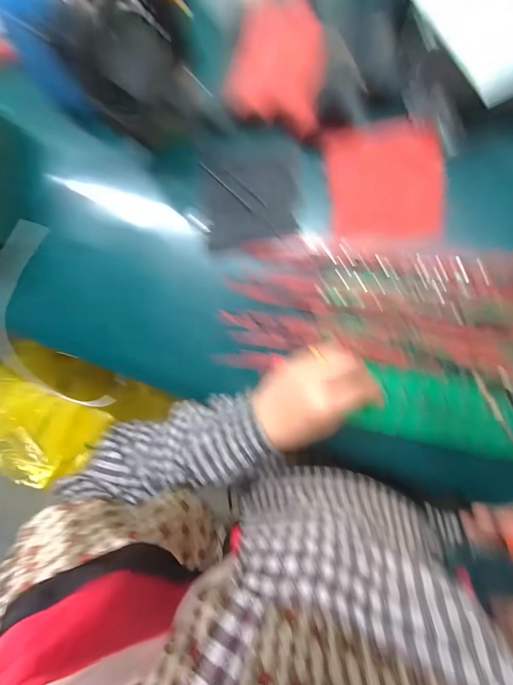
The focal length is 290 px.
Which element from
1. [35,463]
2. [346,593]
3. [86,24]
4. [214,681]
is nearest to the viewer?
[214,681]

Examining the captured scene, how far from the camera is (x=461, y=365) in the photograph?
30.6cm

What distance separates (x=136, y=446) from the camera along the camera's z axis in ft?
1.012

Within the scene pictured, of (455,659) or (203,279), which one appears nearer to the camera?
(455,659)

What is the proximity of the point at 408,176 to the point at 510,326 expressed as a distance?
0.191 meters

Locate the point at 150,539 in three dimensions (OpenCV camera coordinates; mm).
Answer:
(-86, 160, 239)

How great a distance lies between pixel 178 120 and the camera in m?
0.371

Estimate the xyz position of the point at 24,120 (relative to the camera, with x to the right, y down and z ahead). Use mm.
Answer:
(-299, -286, 379)

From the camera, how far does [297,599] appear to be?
198mm

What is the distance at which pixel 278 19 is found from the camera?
33.3 centimetres

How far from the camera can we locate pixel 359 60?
1.081 feet

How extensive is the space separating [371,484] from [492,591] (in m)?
0.132

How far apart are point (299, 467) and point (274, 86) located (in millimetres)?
467

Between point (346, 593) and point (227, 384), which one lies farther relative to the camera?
point (227, 384)

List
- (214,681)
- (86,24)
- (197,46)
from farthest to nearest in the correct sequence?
(197,46)
(86,24)
(214,681)

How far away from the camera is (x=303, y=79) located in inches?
12.85

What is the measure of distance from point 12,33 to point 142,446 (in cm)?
47.1

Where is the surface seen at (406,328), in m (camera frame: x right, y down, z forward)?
(0.163, -0.015, 0.318)

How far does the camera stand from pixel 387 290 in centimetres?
32.5

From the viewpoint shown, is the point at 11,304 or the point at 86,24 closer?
the point at 86,24

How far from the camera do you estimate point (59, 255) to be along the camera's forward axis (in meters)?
0.387

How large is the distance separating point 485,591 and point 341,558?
14.2 centimetres

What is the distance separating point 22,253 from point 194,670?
470 millimetres
